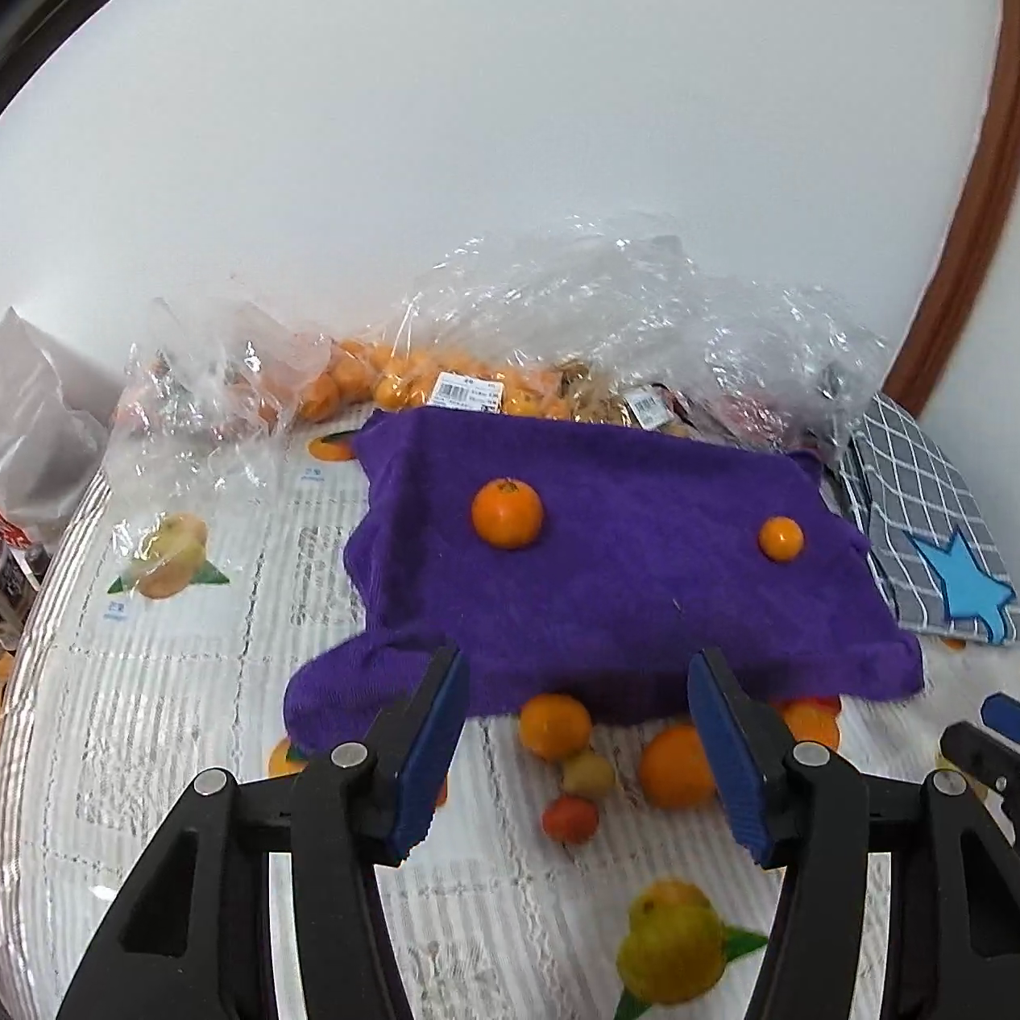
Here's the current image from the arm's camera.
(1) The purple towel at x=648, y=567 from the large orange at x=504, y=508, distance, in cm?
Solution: 10.2 cm
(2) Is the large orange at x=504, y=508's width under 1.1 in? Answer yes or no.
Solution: no
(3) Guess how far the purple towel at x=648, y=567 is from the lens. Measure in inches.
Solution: 12.7 in
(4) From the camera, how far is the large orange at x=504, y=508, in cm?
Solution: 28.6 cm
